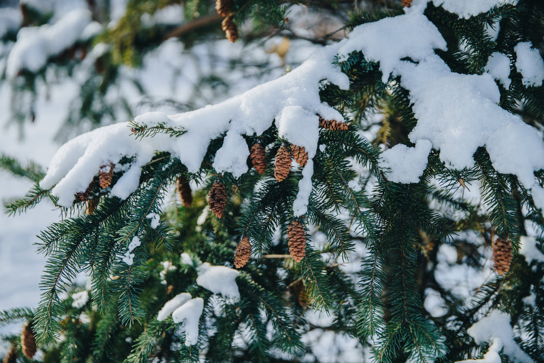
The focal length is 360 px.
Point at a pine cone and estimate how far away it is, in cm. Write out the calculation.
Pixel: (296, 240)
Endpoints: (295, 220), (298, 262)
Size in the image = sqrt((298 - 295)^2 + (262 - 220)^2) = 42 px
Physical size ≈ 4.5 cm
Distance = focal length * physical size / size in the image = 360 * 4.5 / 42 = 38.6 cm
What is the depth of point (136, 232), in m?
0.382
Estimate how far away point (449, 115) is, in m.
0.400
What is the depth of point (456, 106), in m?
0.399
